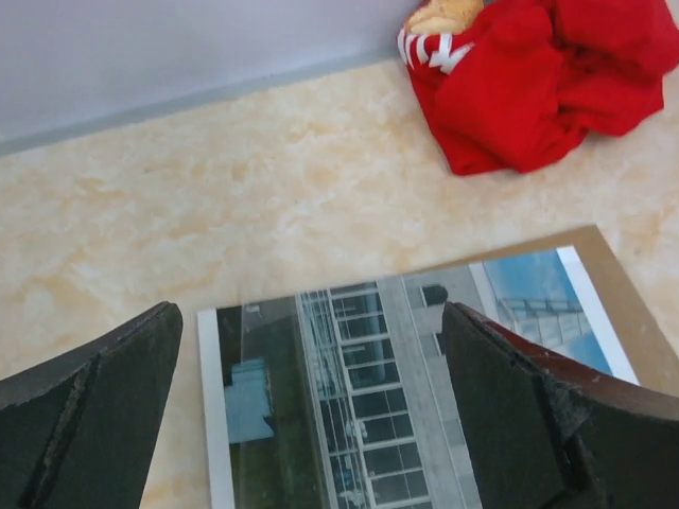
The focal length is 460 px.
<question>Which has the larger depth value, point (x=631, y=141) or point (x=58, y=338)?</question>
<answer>point (x=631, y=141)</answer>
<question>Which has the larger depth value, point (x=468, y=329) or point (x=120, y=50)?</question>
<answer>point (x=120, y=50)</answer>
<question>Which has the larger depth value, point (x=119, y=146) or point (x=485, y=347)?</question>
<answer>point (x=119, y=146)</answer>
